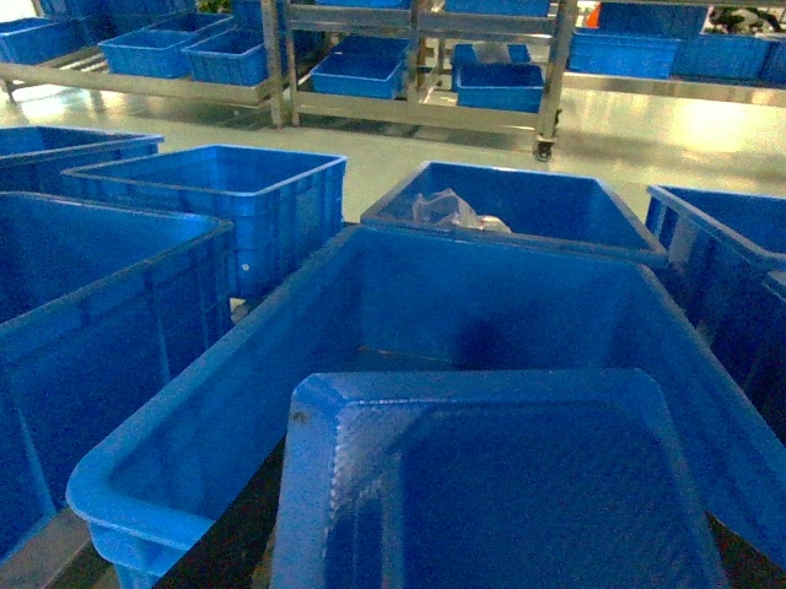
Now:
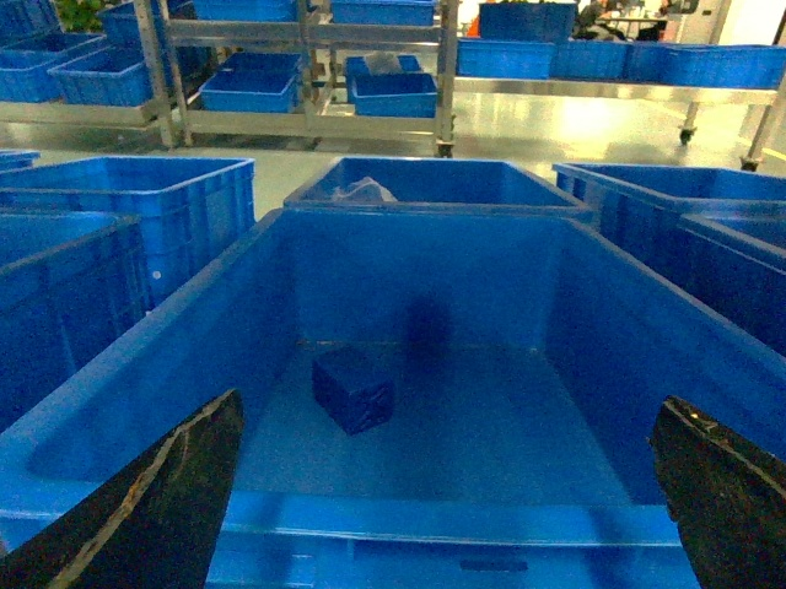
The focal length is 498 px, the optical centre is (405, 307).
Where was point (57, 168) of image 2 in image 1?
[176, 155]
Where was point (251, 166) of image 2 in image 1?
[343, 164]
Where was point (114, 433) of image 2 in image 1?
[179, 449]
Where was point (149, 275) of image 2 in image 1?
[239, 268]
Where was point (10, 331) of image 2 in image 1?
[118, 326]
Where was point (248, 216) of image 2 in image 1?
[335, 211]
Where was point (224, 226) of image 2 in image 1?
[311, 221]
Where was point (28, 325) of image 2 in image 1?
[133, 321]
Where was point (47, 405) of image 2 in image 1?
[130, 426]
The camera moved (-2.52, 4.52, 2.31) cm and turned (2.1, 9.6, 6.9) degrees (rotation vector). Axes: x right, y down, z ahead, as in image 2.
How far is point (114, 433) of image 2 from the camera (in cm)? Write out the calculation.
In image 1: (179, 449)
Lens distortion: small
With the camera's turn undone = (179, 449) rotated by (-2.1, -9.6, -6.9) degrees = (88, 518)
Shift in y = 518 - 433 = 85 px
Pixels from centre = 518 - 307 = 211 px
Depth = (focal length * move down - pixels from centre * move ahead) / shift = (498 * 4.52 - 211 * 2.31) / 85 = (2250.96 - 487.41) / 85 = 1763.55 / 85 = 20.7 cm
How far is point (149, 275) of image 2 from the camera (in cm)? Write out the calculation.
In image 1: (239, 268)
Lens distortion: small
With the camera's turn undone = (239, 268) rotated by (-2.1, -9.6, -6.9) degrees = (138, 311)
Shift in y = 311 - 275 = 36 px
Pixels from centre = 311 - 307 = 4 px
Depth = (focal length * move down - pixels from centre * move ahead) / shift = (498 * 4.52 - 4 * 2.31) / 36 = (2250.96 - 9.24) / 36 = 2241.72 / 36 = 62.3 cm
